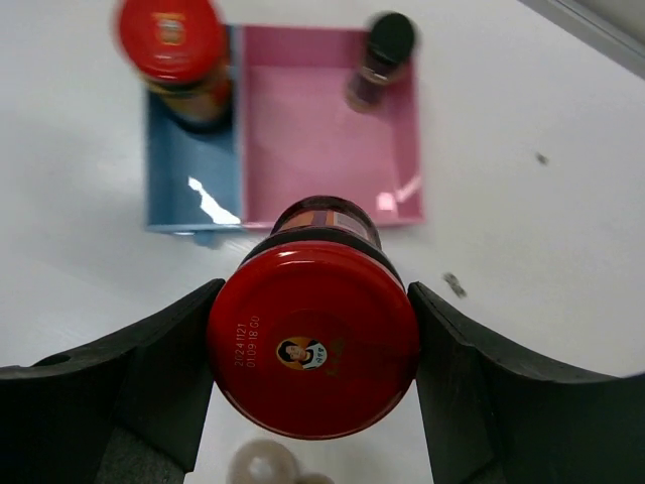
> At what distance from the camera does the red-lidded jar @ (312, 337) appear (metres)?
0.114 metres.
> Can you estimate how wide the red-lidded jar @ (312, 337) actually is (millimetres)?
63 millimetres.
